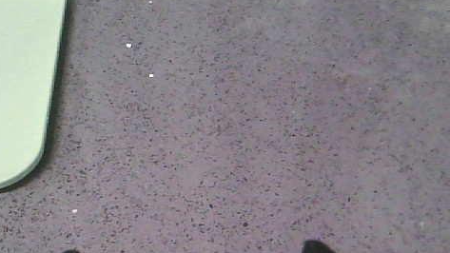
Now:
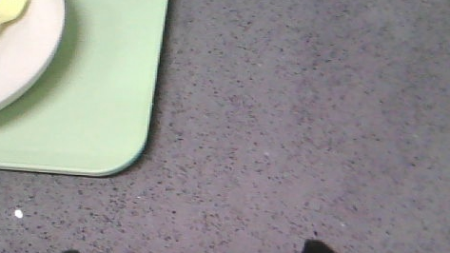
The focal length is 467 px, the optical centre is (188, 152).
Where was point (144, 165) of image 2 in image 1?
[43, 174]
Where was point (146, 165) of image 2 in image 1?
[46, 174]
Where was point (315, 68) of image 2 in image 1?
[201, 71]
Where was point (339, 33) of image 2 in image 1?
[220, 41]
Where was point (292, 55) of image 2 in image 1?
[180, 64]
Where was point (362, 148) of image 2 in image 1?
[249, 130]
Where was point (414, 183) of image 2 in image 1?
[297, 151]
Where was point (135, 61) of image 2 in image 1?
[32, 87]
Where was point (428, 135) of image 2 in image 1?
[306, 110]
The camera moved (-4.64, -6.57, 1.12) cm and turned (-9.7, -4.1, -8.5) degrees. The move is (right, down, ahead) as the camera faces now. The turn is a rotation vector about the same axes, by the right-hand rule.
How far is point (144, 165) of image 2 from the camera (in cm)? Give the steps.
Same point in image 1: (43, 174)
Lens distortion: small
With the camera's turn undone = (43, 174) rotated by (9.7, 4.1, 8.5) degrees = (82, 76)
Shift in y = 76 − 165 = -89 px
Pixels from centre = 76 − 152 = -76 px
Depth = (focal length × move down − pixels from centre × move ahead) ÷ shift = (467 × (-6.57) − (-76) × 1.12) ÷ (-89) = (-3068.19 − (-85.12)) ÷ (-89) = -2983.07 ÷ (-89) = 33.5 cm
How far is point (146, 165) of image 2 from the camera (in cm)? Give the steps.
Same point in image 1: (46, 174)
Lens distortion: small
With the camera's turn undone = (46, 174) rotated by (9.7, 4.1, 8.5) degrees = (85, 77)
Shift in y = 77 − 165 = -88 px
Pixels from centre = 77 − 152 = -75 px
Depth = (focal length × move down − pixels from centre × move ahead) ÷ shift = (467 × (-6.57) − (-75) × 1.12) ÷ (-88) = (-3068.19 − (-84)) ÷ (-88) = -2984.19 ÷ (-88) = 33.9 cm
